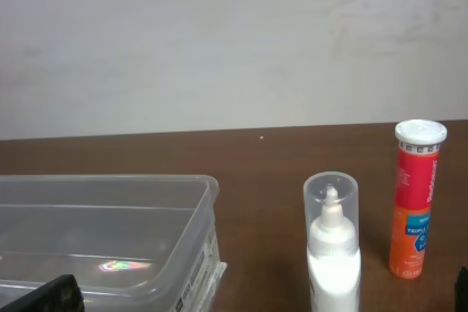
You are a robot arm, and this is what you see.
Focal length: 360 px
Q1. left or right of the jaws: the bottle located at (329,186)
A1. Right

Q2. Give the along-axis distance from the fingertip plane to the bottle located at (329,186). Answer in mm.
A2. 109 mm

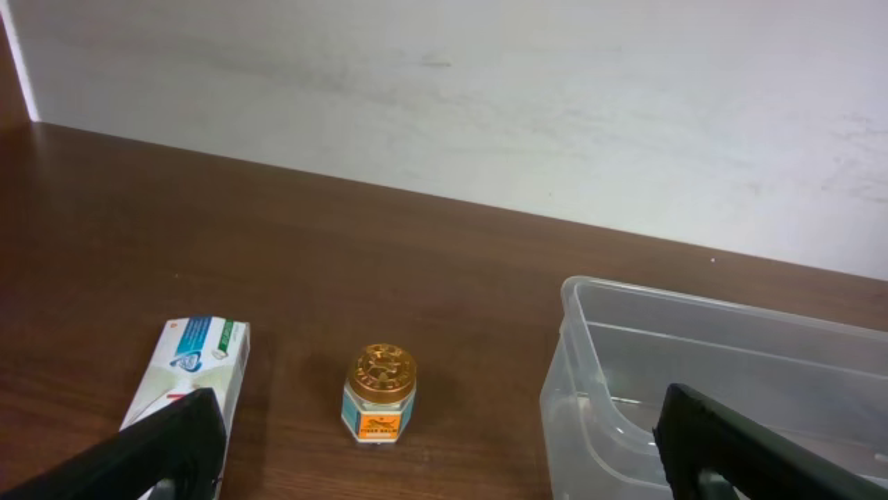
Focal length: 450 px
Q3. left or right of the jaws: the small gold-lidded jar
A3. Left

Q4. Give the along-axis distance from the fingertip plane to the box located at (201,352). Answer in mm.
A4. 147 mm

